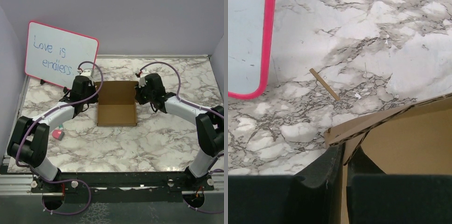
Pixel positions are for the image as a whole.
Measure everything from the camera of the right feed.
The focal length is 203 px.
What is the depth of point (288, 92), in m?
0.232
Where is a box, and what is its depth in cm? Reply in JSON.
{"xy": [418, 140], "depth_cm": 26.4}
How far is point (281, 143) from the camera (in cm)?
22.5
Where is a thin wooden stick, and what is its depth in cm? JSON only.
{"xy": [324, 84], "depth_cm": 24.4}
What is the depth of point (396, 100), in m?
0.272
